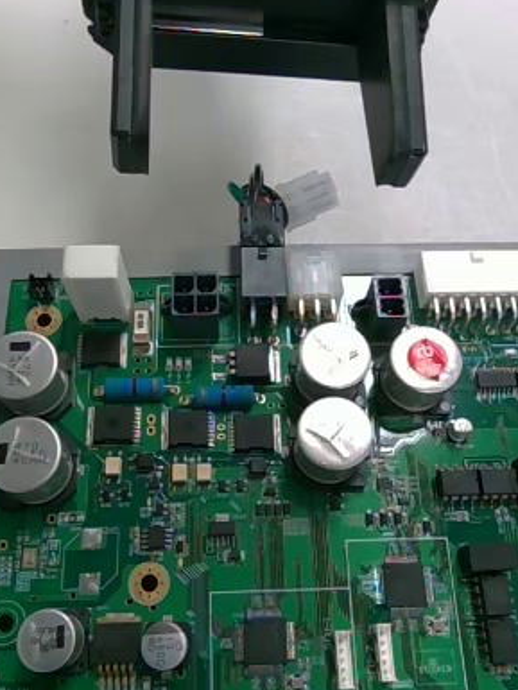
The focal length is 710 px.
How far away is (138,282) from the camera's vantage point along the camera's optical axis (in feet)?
0.658

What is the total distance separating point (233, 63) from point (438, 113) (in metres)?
0.222

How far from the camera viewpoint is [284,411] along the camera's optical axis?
0.183 metres

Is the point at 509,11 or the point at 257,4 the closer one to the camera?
the point at 257,4

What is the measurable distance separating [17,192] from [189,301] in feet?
0.824

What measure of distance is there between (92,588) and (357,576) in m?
0.062

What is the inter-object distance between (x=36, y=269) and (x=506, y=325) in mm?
133

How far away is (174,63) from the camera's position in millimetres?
247

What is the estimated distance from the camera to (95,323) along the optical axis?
19.1 cm

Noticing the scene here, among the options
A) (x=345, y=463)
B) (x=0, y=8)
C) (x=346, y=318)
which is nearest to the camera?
(x=345, y=463)

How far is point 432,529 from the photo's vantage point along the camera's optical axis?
17.1cm

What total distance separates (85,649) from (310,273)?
108 millimetres

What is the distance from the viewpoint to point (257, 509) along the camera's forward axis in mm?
171

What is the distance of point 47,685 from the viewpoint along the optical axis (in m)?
0.154

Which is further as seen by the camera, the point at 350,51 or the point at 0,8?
the point at 0,8

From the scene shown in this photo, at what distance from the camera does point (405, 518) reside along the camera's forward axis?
6.77 inches

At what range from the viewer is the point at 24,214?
0.388 metres

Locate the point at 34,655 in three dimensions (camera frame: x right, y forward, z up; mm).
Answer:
(-46, 144, -64)

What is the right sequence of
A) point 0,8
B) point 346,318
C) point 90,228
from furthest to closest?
point 0,8
point 90,228
point 346,318

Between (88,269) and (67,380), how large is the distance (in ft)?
0.097

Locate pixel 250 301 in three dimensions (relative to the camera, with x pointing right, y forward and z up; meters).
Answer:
(-0.002, 0.185, 0.011)

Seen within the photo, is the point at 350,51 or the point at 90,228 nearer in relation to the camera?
the point at 350,51

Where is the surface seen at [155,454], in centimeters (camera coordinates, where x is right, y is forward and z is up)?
(-2.6, 17.6, -2.7)
